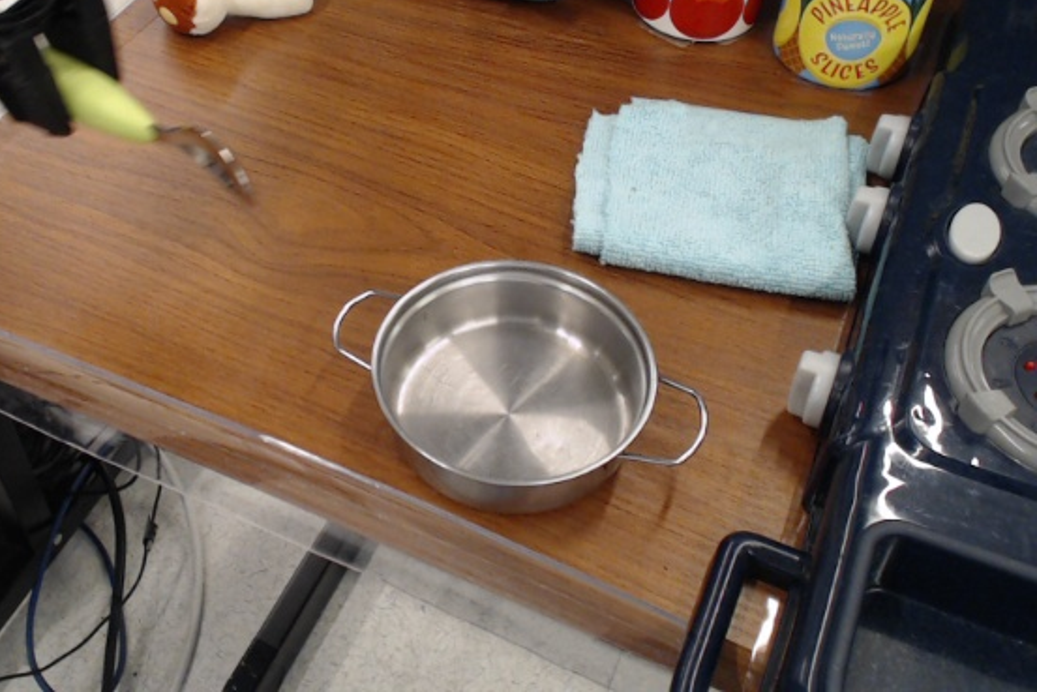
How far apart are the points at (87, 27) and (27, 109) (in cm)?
4.0
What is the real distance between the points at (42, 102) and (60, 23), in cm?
3.9
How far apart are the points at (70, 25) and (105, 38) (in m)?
0.01
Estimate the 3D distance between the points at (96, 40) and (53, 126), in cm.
3.7
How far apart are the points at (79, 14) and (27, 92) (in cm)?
3.7
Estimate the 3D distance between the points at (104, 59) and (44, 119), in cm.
3.4
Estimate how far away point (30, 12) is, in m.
0.41
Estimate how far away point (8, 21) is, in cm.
40.7
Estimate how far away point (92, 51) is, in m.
0.44
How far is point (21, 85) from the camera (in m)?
0.41
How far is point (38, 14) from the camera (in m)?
0.42
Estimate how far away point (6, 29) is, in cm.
39.8
